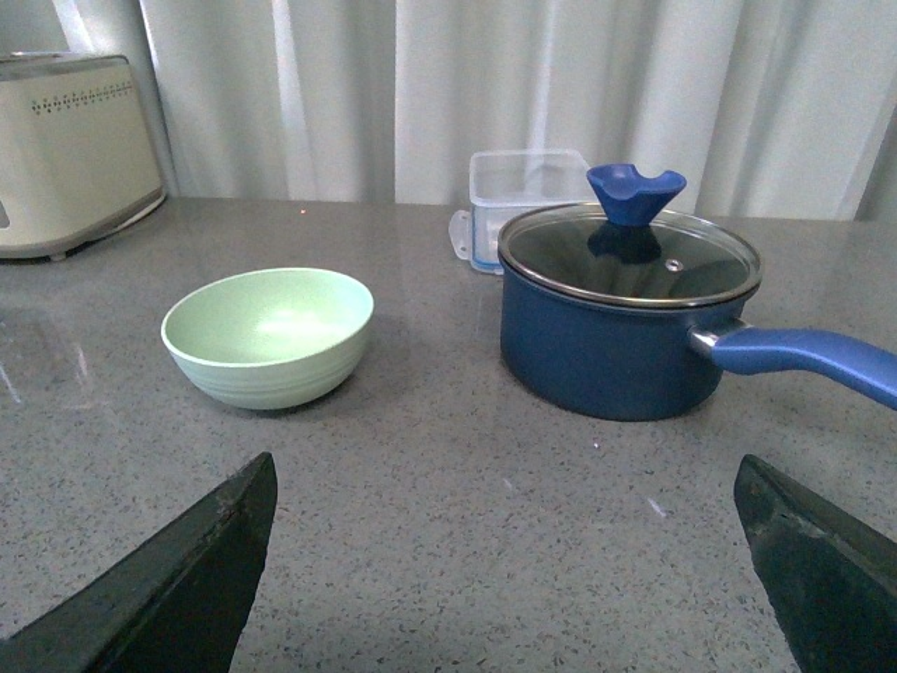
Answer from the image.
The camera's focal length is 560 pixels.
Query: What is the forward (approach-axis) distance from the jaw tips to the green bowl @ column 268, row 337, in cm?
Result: The green bowl @ column 268, row 337 lies ahead of the gripper tips, along the gripper axis, by 28.8 centimetres.
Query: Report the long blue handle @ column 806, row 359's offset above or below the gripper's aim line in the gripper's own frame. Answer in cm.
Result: For the arm to point straight at the long blue handle @ column 806, row 359, its up/down shift in the gripper's frame is 6.7 centimetres down.
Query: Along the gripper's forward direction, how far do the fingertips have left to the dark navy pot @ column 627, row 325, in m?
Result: Along where the gripper points, the separation between its tips and the dark navy pot @ column 627, row 325 is 0.199 metres.
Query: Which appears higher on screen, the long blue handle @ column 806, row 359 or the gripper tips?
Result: In the 2D image, the long blue handle @ column 806, row 359 appears higher than the gripper tips.
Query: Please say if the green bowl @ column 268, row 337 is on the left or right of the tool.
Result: To line up with the green bowl @ column 268, row 337, the gripper must shift left.
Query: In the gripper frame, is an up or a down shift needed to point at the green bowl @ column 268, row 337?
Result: In the gripper's own frame, the vertical direction toward the green bowl @ column 268, row 337 is down.
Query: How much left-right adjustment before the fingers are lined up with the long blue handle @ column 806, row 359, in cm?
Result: Measured sideways from the fingers, the position of the long blue handle @ column 806, row 359 is 15.9 centimetres right.
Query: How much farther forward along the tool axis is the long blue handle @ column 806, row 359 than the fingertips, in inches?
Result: The along-axis distance from the fingertips to the long blue handle @ column 806, row 359 works out to 5.8 inches.
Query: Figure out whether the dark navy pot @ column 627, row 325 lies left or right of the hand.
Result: In the photo, the dark navy pot @ column 627, row 325 is found to the right of the gripper.
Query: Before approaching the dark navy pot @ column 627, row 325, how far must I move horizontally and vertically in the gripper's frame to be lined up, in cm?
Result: The sideways and vertical offset from the gripper's axis to the dark navy pot @ column 627, row 325 is 9.1 centimetres right and 7.8 centimetres down.
